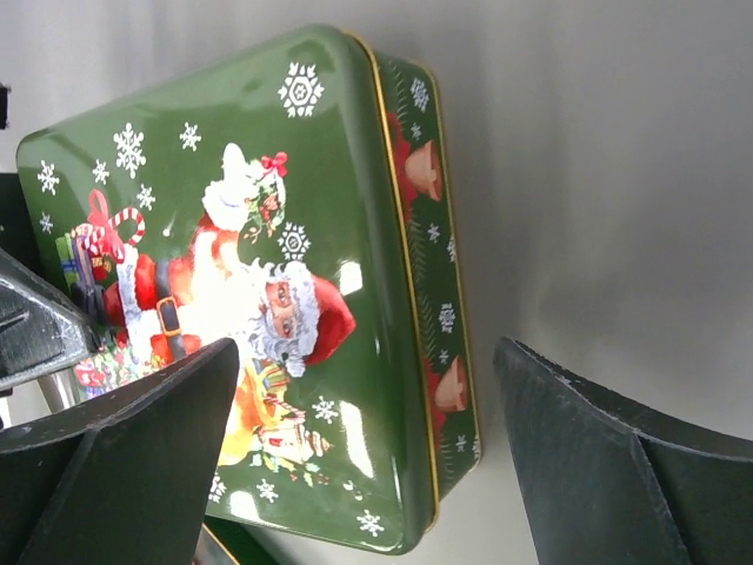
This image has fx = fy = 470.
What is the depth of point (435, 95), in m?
0.16
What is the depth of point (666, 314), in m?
0.14
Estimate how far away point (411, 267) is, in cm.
13.9
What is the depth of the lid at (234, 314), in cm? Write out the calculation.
Actual span ≈ 16.3 cm
Endpoints: (187, 77), (277, 526)
Span in pixels = sqrt((277 - 187)^2 + (526 - 77)^2) = 458 px
Distance from the camera = focal length * actual span / span in pixels = 470 * 16.3 / 458 = 16.7 cm
